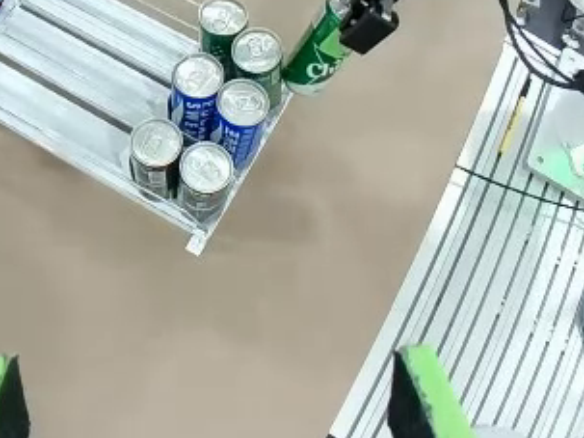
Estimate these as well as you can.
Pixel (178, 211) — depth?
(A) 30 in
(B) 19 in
(A)
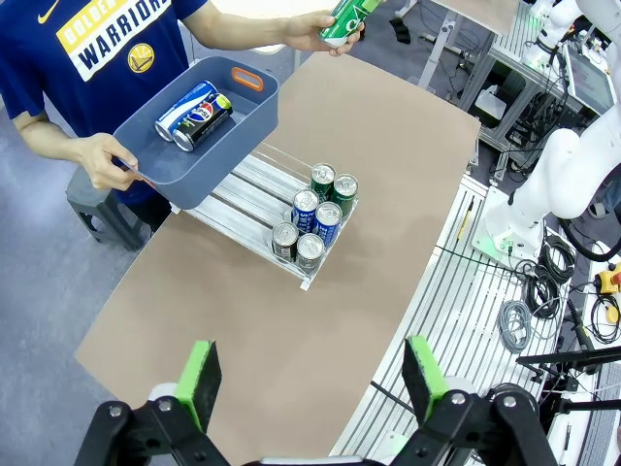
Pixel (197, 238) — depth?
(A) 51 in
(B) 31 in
(B)
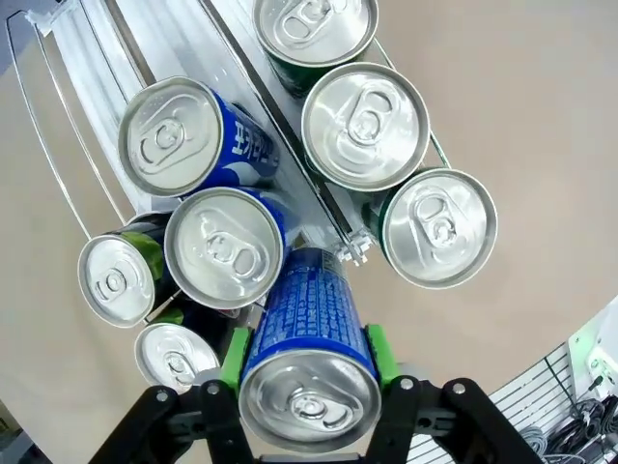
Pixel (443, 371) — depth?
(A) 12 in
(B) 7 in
(A)
